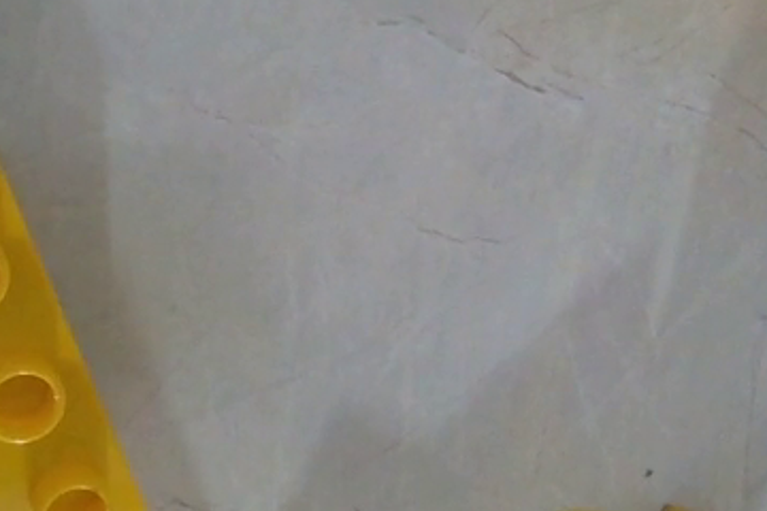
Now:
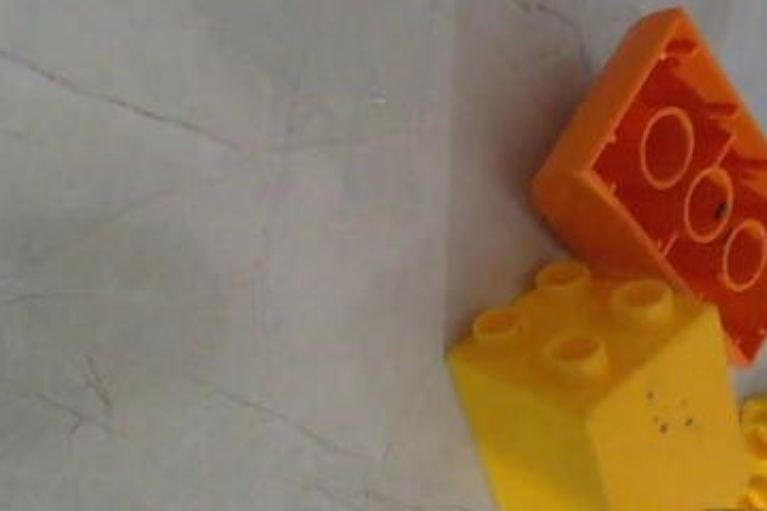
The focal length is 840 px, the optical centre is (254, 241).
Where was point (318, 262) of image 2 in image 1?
out of view
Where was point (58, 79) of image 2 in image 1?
out of view
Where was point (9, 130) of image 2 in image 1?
out of view
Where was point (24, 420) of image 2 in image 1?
out of view
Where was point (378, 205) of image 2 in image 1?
out of view
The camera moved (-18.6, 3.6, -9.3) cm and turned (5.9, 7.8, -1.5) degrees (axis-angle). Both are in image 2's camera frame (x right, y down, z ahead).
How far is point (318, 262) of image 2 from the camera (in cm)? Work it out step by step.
Same point in image 1: out of view, so can't triangulate
Estimated depth ≈ 13.2 cm
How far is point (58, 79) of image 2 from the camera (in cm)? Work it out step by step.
Same point in image 1: out of view, so can't triangulate
Estimated depth ≈ 10.8 cm
